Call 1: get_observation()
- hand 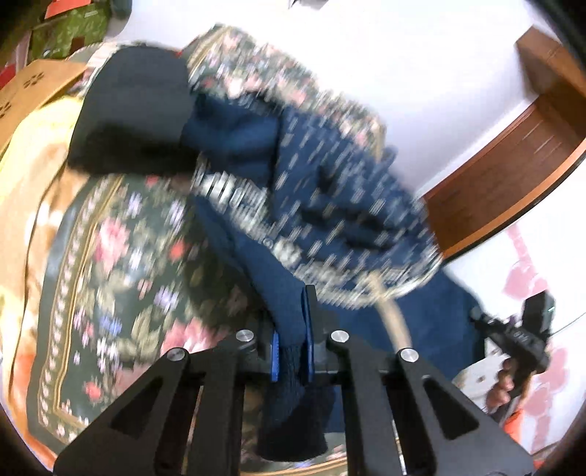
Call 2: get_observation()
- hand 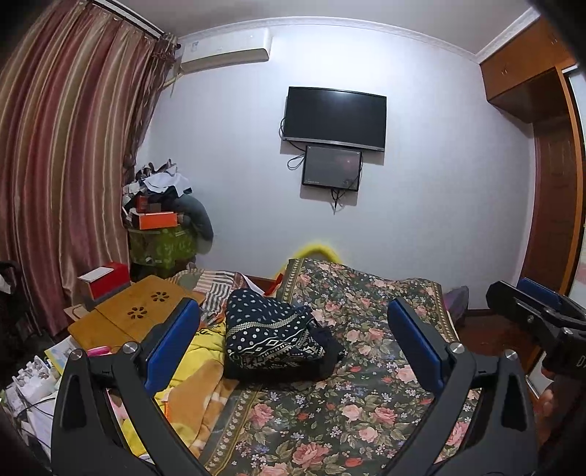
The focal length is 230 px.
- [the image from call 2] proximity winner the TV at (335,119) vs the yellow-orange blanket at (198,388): yellow-orange blanket
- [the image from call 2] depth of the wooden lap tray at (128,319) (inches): 23
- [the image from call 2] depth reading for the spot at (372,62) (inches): 52
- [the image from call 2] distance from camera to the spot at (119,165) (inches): 52
